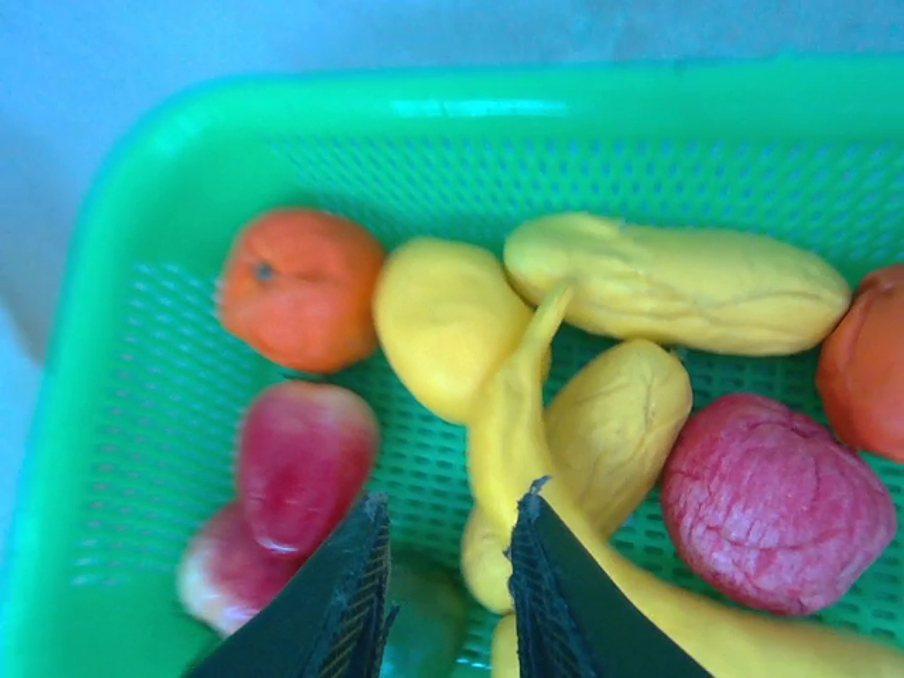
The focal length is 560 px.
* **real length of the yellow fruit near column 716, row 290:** 11.9 centimeters
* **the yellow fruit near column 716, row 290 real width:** 4.2 centimeters
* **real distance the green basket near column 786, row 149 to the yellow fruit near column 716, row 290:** 4.8 centimeters
